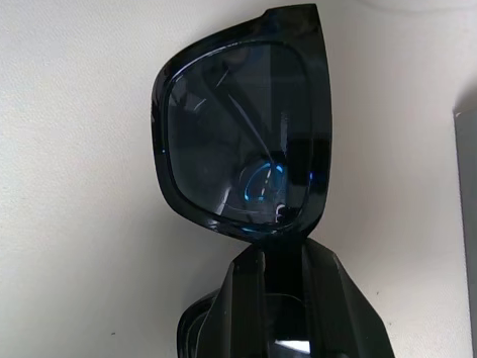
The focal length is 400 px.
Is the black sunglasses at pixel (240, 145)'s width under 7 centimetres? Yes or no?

Yes.

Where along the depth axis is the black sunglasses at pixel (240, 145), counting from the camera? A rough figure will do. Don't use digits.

Twelve centimetres.

